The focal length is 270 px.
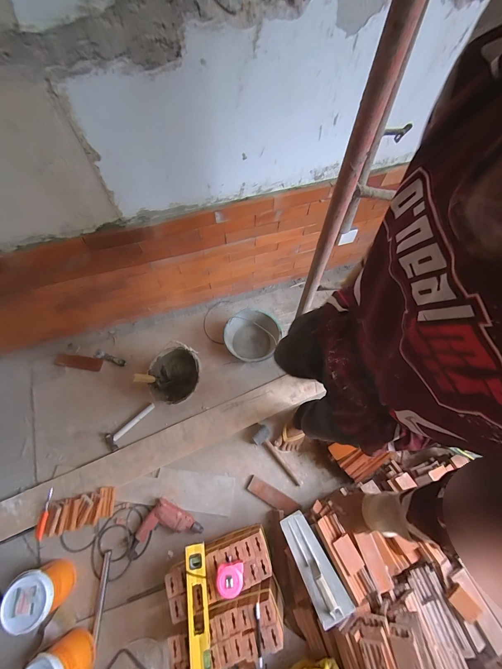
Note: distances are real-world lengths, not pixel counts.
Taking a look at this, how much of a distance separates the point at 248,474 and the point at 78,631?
2.629 ft

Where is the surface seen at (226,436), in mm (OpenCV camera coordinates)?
(-113, 473, 1270)

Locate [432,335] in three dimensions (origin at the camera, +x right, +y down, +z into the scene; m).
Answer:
(0.158, 0.001, 0.237)

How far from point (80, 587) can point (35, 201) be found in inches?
54.68

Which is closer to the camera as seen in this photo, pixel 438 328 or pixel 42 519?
pixel 438 328

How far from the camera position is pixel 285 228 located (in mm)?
1201

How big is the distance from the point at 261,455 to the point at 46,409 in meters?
1.038

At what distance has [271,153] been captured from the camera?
2.971 ft

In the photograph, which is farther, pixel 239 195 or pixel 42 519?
pixel 42 519

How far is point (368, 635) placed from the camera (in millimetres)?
819

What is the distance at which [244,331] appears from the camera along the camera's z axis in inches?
54.68

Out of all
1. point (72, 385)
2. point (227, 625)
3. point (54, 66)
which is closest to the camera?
point (54, 66)

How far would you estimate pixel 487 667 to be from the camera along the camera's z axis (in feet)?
2.832

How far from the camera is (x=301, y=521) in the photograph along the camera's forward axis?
0.987 m

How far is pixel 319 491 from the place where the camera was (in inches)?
46.68

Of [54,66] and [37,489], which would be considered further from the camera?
[37,489]

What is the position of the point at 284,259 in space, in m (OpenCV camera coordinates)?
(0.172, -0.381, 1.393)

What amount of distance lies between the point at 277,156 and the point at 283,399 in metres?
1.020

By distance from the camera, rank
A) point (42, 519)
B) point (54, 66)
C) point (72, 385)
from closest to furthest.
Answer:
point (54, 66) < point (42, 519) < point (72, 385)

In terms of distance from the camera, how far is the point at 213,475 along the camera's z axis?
120.1 cm

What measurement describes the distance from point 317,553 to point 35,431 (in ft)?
4.291

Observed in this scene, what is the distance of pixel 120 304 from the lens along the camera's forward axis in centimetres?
131.2

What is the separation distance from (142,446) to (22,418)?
0.589m
